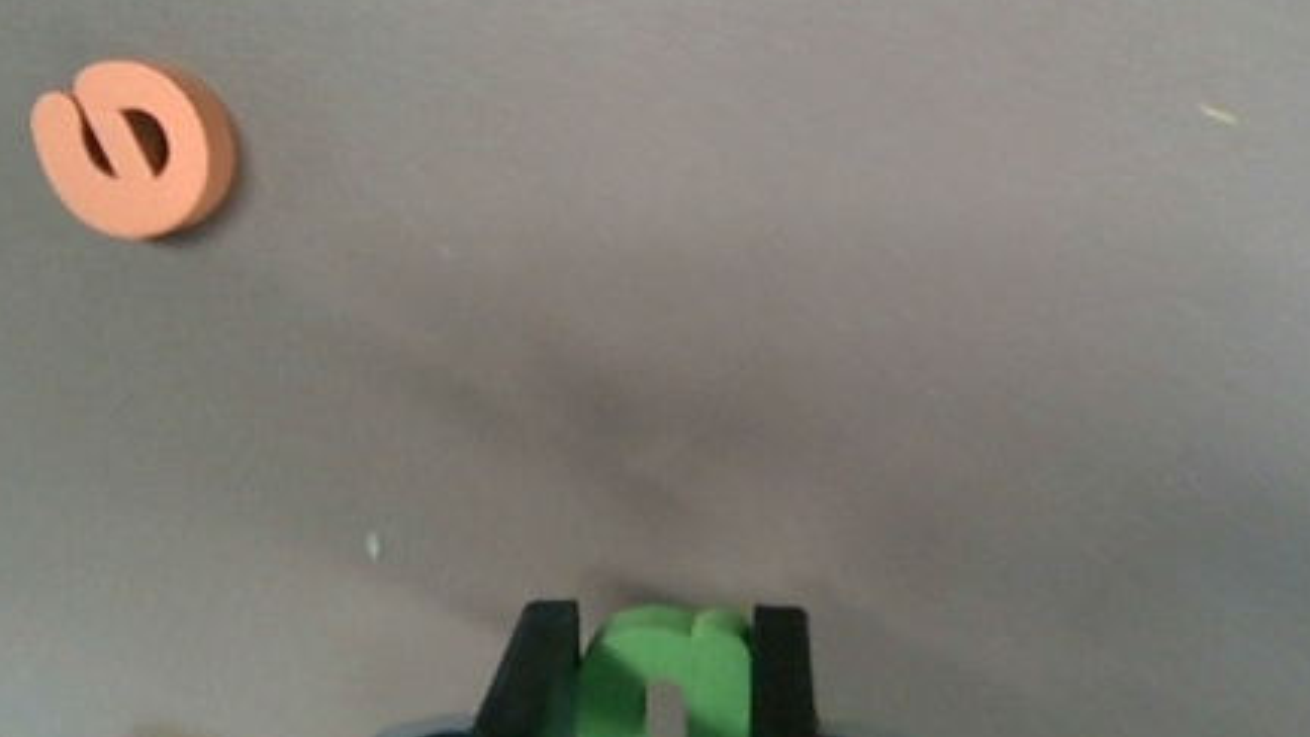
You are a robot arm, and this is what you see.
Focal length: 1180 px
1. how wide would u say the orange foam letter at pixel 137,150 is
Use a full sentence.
In reality, the orange foam letter at pixel 137,150 is 2.7 centimetres wide.
